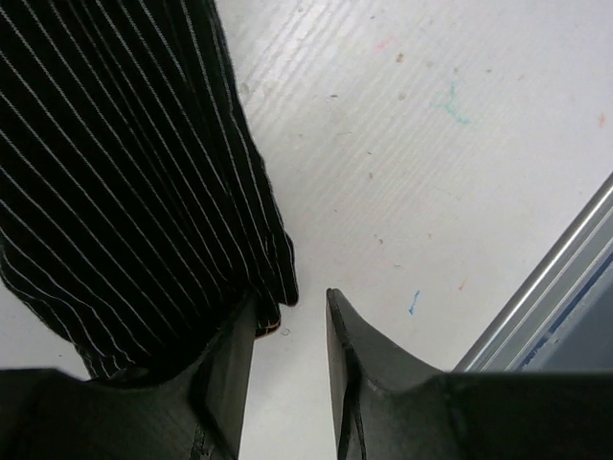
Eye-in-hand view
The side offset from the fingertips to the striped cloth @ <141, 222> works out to 5 centimeters to the left.
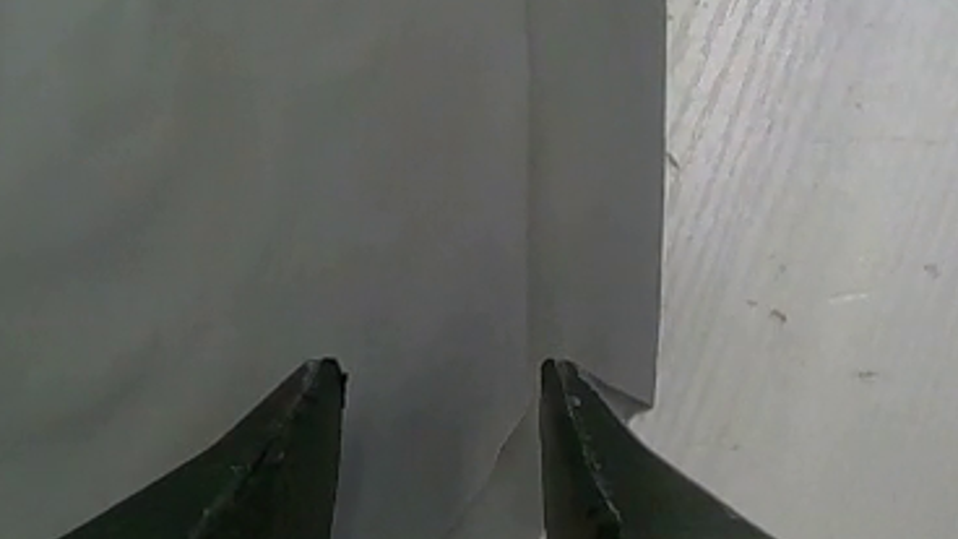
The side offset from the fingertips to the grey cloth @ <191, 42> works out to 5 centimeters to the left.
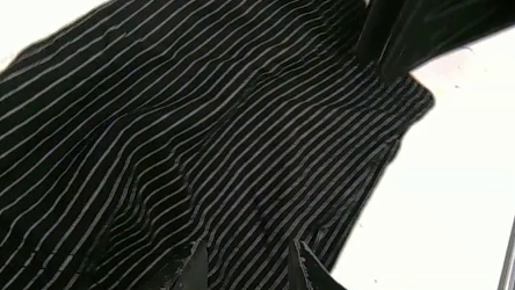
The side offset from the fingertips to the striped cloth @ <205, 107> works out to 2 centimeters to the left.
